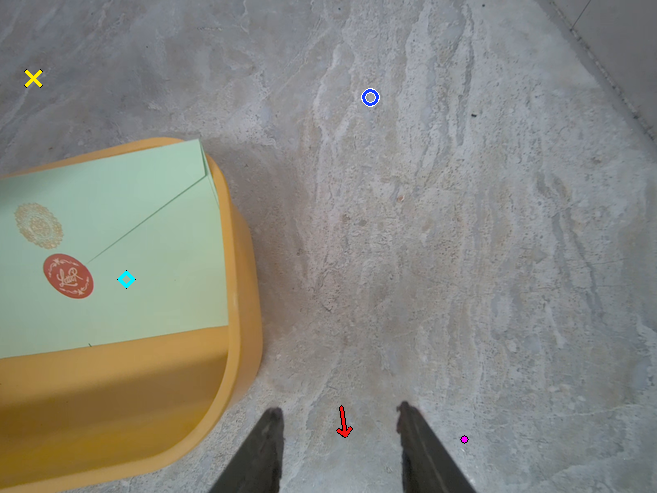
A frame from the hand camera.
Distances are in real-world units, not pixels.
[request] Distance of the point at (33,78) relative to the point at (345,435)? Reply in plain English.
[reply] roughly 439 mm
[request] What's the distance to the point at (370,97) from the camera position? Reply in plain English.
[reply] The point at (370,97) sits about 240 mm away.
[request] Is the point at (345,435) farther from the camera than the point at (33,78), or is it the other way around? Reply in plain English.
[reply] My answer is the point at (33,78).
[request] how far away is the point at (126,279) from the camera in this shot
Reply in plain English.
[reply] Around 183 mm.
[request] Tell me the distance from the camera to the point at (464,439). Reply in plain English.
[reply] Looks like 161 mm.
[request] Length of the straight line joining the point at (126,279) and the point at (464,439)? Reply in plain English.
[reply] About 233 mm, straight-line.
